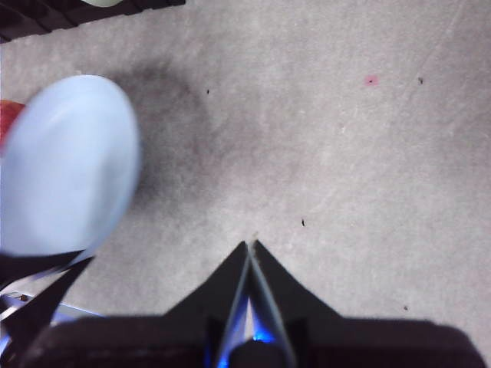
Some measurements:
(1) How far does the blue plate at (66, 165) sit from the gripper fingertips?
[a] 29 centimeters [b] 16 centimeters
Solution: [a] 29 centimeters
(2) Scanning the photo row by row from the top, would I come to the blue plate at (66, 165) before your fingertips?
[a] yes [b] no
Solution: [a] yes
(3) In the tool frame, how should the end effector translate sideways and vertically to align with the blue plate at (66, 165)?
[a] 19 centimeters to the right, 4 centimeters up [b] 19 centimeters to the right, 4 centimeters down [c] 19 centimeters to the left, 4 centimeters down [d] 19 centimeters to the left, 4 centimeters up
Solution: [c] 19 centimeters to the left, 4 centimeters down
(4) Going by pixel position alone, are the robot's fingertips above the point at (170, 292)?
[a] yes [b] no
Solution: [a] yes
